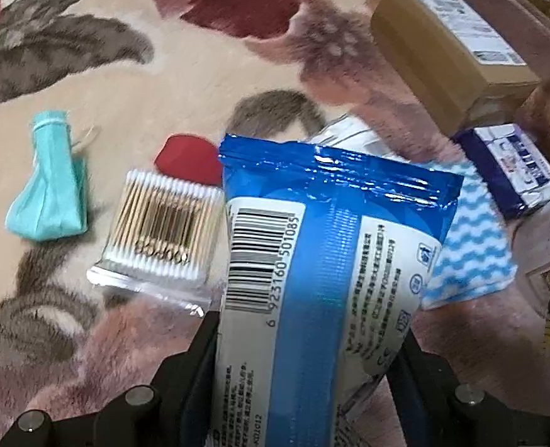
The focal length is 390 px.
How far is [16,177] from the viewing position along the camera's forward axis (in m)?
0.291

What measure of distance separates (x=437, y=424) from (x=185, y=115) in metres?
0.298

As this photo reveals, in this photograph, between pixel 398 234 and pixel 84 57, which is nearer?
pixel 398 234

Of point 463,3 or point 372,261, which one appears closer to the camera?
point 372,261

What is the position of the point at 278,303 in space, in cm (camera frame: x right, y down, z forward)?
(0.1, 1.8, 8.7)

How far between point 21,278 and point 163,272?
0.391ft

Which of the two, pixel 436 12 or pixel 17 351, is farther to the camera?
pixel 436 12

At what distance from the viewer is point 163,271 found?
0.796ft

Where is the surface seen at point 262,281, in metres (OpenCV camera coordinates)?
(-0.003, 0.014, 0.090)

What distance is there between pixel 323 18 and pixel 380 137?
0.597ft

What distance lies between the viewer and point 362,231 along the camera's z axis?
94 millimetres

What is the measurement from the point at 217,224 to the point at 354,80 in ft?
0.642

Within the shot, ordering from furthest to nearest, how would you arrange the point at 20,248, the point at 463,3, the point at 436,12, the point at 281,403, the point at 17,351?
the point at 463,3
the point at 436,12
the point at 20,248
the point at 17,351
the point at 281,403

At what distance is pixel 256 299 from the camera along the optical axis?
89 millimetres

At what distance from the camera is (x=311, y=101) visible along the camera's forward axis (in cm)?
32.9

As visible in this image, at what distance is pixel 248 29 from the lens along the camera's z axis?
36.3 cm

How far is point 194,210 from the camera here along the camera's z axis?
0.265m

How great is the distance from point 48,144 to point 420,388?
26.1 cm

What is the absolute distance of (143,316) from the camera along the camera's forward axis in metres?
0.247

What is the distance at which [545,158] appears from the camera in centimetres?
33.7

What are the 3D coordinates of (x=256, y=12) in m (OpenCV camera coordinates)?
(-0.024, -0.229, 0.378)

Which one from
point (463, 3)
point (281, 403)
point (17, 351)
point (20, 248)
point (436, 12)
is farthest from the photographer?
point (463, 3)

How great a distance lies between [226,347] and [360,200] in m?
0.050
